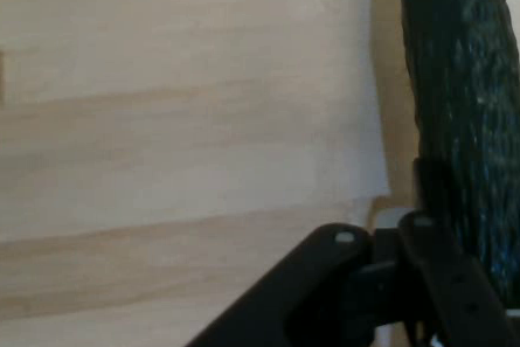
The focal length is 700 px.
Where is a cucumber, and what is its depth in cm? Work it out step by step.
Location: (472, 101)
Endpoints: (407, 61), (517, 47)
Size in pixels = sqrt((517 - 407)^2 + (61 - 47)^2) = 111 px
Actual size ≈ 2.9 cm
Distance from the camera = focal length * actual size / size in pixels = 700 * 2.9 / 111 = 18.3 cm
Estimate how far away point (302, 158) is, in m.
0.251
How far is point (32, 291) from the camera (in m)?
0.231
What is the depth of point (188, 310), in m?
0.231
